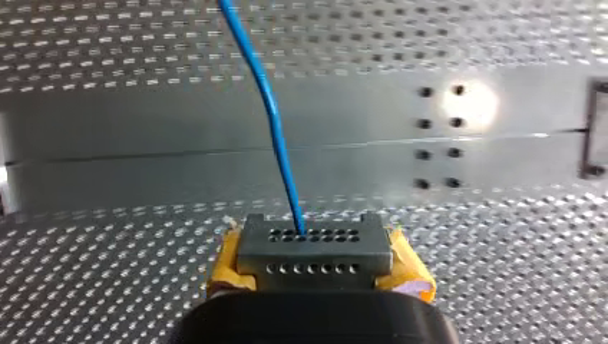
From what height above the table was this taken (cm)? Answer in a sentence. It's 42.1 centimeters up.
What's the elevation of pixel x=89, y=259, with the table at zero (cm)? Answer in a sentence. Its height is 0.0 centimeters.
